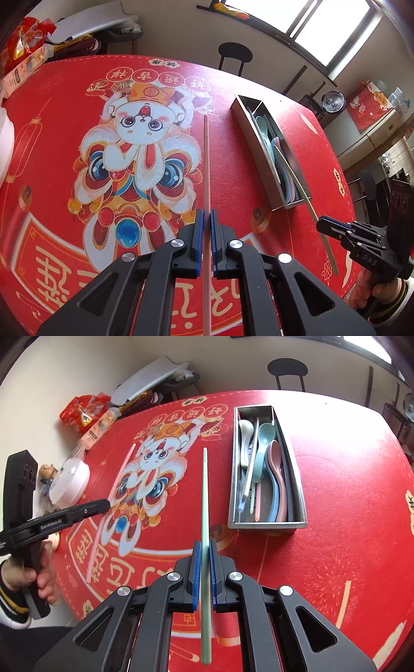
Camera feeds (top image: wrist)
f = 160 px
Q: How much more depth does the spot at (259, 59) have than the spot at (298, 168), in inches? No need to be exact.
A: Something like 28 inches.
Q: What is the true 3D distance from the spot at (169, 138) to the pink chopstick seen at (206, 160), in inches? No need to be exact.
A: The distance is about 6 inches.
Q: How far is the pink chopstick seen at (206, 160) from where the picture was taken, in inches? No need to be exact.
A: Roughly 6 inches.
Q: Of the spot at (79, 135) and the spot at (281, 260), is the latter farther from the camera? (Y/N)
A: N
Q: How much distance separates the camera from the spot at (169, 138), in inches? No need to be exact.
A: It's about 11 inches away.
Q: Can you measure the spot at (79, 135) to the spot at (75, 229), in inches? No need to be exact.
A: I'd say 6 inches.
